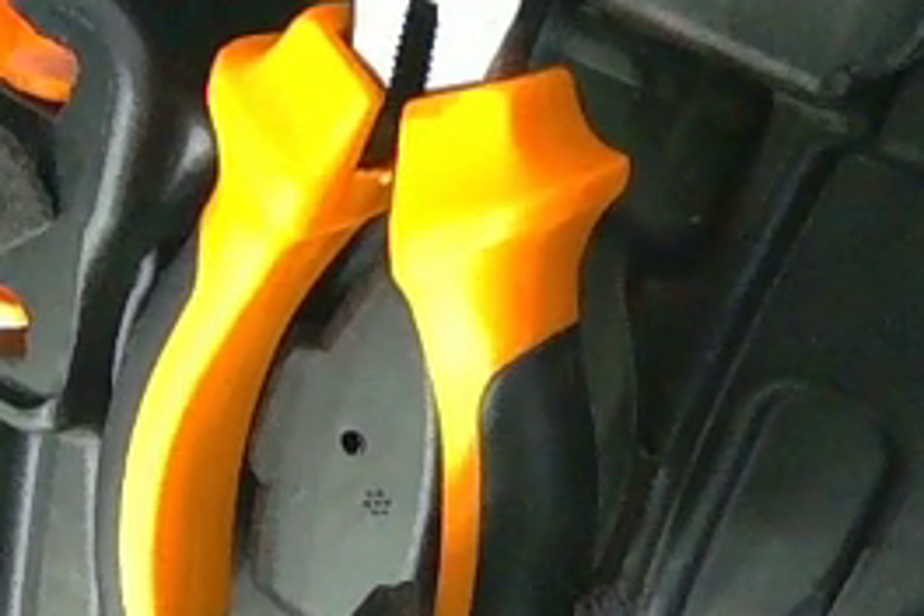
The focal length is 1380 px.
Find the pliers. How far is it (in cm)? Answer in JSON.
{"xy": [495, 183], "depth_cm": 12.0}
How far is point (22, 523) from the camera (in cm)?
17.4
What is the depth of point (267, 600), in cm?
17.0
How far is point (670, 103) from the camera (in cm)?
13.9
